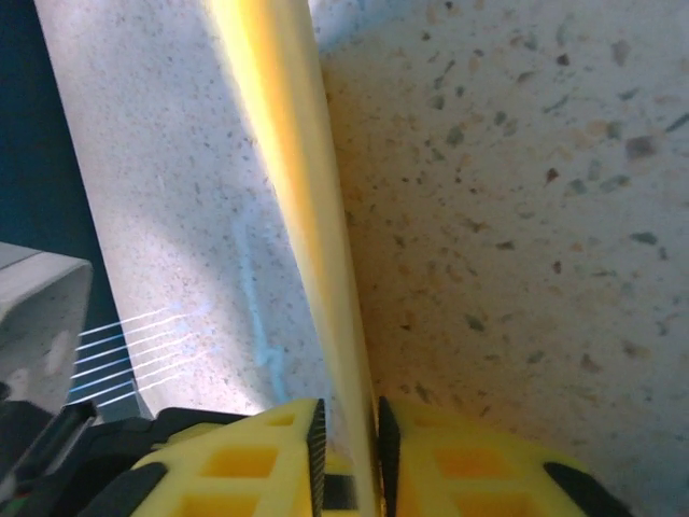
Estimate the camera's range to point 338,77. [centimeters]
9.5
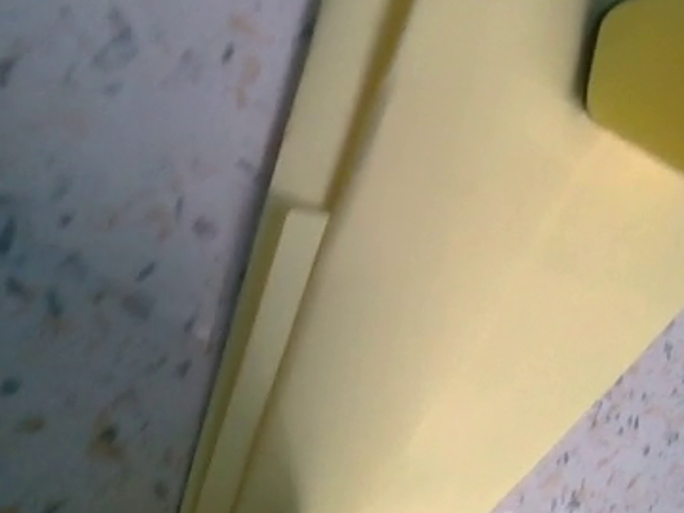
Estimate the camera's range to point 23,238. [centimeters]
6.5
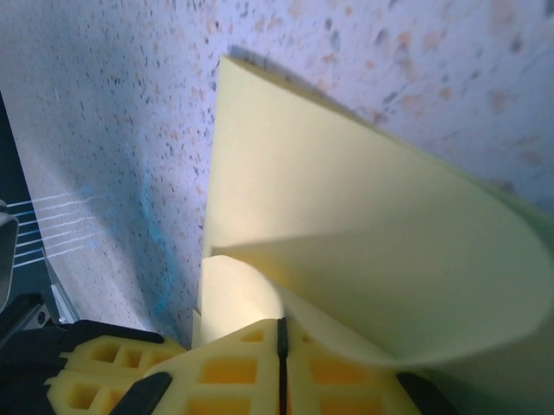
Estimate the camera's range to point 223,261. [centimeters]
10.6
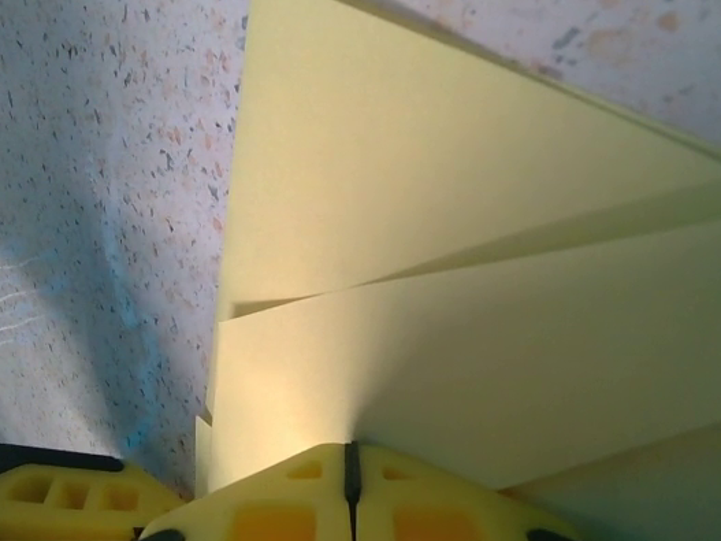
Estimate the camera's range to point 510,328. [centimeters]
6.5
